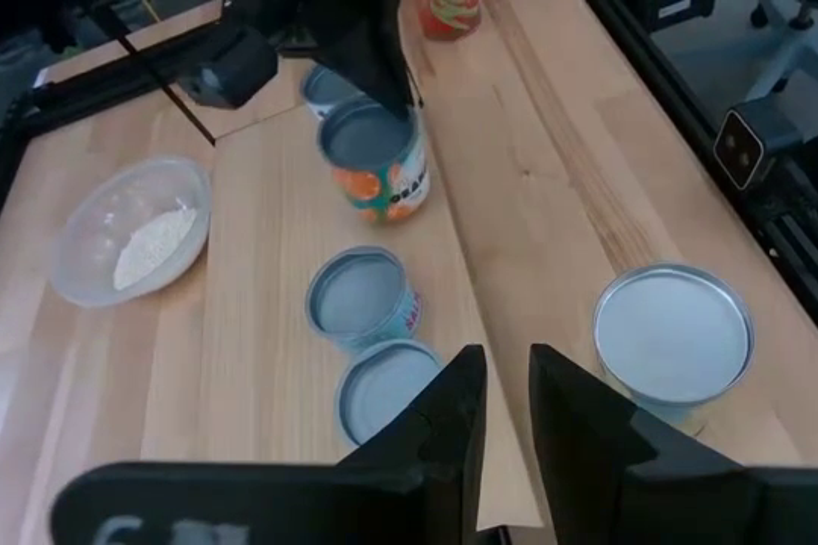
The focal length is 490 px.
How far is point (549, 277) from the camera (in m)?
0.354
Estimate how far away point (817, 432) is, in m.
0.268
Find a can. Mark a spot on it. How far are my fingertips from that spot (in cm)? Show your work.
Where the fingertips would meet: pixel (504, 363), depth: about 11.0 cm
Can: pixel (371, 143), depth: about 32.4 cm
Forward = object depth - fingertip depth = 32.4 - 11.0 = 21.4 cm
Right of the fingertips: about -6.8 cm
Down from the fingertips: about -10.8 cm
Total distance = sqrt(forward^2 + right^2 + down^2) = sqrt(21.4^2 + (-6.8)^2 + (-10.8)^2) = 24.9 cm
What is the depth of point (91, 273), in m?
0.441
